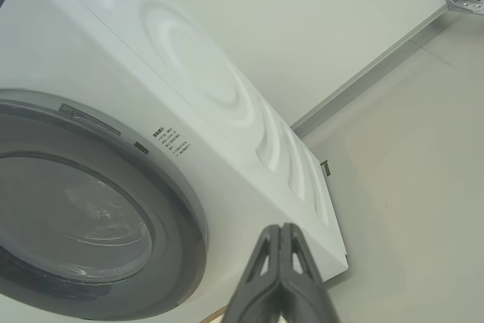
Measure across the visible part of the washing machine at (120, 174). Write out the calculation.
Actual span ≈ 66.4 cm
Endpoints: (65, 318), (183, 10)
Span in pixels = √((183 − 65)² + (318 − 10)²) = 330 px
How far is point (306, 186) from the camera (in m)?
0.696
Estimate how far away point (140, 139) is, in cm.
44.1
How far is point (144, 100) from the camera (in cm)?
40.6
